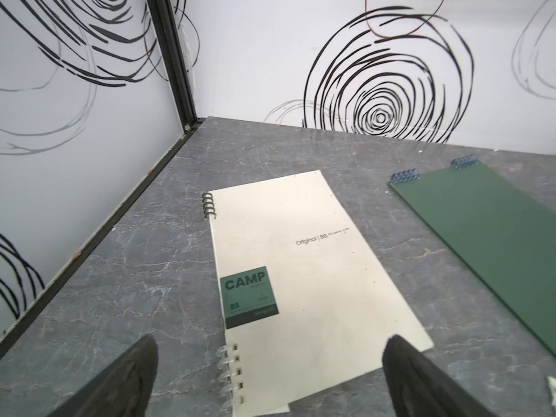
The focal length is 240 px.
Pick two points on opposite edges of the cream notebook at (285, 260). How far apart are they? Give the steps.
Actual size ≈ 25.8 cm
Edge pixels: (255, 182), (335, 385)
Size in the image = √((335 − 255)² + (385 − 182)²) = 218 px
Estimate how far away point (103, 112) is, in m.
0.366
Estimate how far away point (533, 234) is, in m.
0.312
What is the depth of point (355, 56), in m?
0.447
